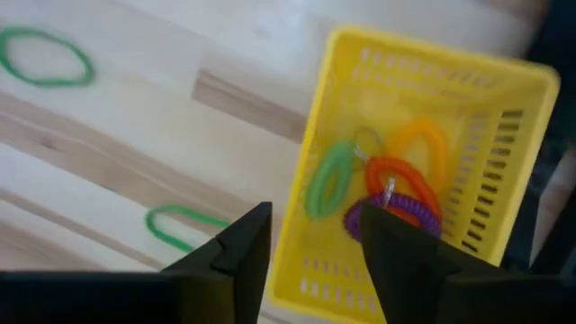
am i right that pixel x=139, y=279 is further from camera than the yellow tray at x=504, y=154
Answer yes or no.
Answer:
No
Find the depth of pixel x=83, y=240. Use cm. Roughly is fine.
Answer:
23
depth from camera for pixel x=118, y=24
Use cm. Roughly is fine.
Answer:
21
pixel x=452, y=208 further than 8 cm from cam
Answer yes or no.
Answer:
Yes
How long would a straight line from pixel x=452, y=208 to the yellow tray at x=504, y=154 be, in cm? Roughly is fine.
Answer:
5
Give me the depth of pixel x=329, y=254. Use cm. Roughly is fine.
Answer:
21
